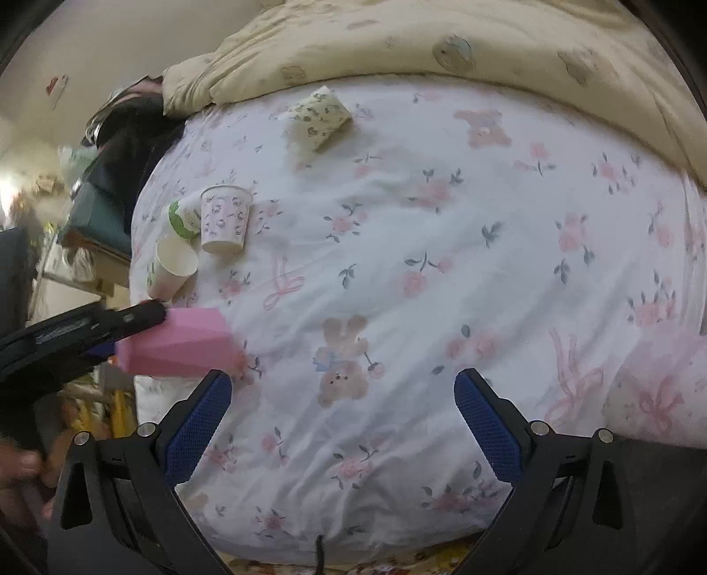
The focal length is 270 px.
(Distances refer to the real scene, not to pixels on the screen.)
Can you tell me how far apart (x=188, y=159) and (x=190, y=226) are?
0.291m

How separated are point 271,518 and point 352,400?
0.146 metres

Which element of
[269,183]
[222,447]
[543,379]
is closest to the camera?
[543,379]

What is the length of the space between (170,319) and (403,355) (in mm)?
183

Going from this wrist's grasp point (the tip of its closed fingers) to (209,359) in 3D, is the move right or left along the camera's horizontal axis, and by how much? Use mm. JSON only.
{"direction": "left", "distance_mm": 109}

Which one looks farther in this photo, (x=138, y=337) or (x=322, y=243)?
(x=322, y=243)

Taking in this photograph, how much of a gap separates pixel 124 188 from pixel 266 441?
777 millimetres

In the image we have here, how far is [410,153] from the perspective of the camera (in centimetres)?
24.2

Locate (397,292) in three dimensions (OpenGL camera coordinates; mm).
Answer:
(44, 1, -217)

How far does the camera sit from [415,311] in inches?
8.02

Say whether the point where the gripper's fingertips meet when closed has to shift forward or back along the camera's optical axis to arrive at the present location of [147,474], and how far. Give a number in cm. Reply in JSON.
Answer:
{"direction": "back", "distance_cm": 8.4}

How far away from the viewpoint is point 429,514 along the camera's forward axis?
0.450 ft

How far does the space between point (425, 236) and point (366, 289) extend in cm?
6.6

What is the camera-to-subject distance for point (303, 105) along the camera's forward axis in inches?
10.21

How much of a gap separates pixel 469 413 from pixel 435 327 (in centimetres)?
10.0

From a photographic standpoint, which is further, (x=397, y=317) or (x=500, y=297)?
(x=397, y=317)

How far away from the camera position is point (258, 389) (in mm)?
251

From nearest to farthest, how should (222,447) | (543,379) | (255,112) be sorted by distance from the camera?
(543,379) → (222,447) → (255,112)

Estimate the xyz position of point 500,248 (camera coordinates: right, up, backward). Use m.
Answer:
(0.120, 0.035, -0.180)

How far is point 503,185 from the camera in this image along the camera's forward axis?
0.187 meters

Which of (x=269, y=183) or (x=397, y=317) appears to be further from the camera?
(x=269, y=183)

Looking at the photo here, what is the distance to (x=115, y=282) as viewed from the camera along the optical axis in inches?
31.97

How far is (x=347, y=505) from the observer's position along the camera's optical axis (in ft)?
0.548

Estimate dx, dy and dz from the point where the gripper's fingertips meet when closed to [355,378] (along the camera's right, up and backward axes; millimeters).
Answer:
(9, -31, -79)

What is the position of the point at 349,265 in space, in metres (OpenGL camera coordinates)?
(0.007, 0.026, -0.245)

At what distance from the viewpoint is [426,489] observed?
14.5 centimetres

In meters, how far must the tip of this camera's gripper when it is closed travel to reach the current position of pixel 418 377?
0.078
